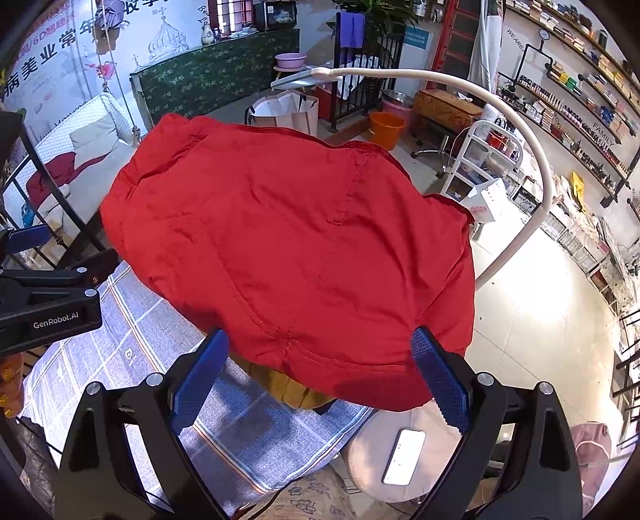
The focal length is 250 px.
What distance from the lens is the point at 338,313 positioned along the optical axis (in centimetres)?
17.0

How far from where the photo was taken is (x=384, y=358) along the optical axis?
15.8cm

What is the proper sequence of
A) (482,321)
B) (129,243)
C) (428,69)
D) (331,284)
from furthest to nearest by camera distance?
(428,69) → (482,321) → (129,243) → (331,284)

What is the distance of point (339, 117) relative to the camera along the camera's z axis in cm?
166.4

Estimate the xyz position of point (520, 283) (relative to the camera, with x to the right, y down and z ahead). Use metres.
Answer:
(1.394, 0.166, 1.246)

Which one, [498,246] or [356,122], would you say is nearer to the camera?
[498,246]

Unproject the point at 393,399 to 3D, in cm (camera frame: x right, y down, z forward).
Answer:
(5.7, 10.5, 15.6)

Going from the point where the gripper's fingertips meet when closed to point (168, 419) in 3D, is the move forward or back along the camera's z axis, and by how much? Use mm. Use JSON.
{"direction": "back", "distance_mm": 73}

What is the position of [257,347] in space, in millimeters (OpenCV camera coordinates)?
(-45, 68, 177)

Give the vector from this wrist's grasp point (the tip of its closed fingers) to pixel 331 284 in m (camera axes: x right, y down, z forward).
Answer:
(0.010, -0.018, 0.050)

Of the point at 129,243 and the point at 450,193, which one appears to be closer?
the point at 129,243

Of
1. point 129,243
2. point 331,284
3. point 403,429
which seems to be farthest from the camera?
point 403,429

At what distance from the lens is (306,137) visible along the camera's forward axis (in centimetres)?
23.6

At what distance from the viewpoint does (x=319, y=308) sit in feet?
0.56

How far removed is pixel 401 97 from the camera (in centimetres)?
175.2

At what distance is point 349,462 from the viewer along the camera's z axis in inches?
16.04

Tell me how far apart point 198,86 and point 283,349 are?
7.930 ft

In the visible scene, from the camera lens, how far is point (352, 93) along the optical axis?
1.58m

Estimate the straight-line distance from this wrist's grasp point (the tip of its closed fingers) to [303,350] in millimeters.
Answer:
46

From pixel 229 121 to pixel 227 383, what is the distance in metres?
2.05

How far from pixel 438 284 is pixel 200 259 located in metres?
0.20

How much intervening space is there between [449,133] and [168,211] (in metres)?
1.76

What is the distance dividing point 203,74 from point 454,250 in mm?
2436

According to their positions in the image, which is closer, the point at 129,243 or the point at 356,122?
the point at 129,243

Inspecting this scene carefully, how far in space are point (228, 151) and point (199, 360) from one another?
24.1 centimetres

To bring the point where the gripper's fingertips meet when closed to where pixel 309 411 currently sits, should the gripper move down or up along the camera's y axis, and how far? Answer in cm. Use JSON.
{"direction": "down", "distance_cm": 22.0}

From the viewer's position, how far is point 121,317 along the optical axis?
424mm
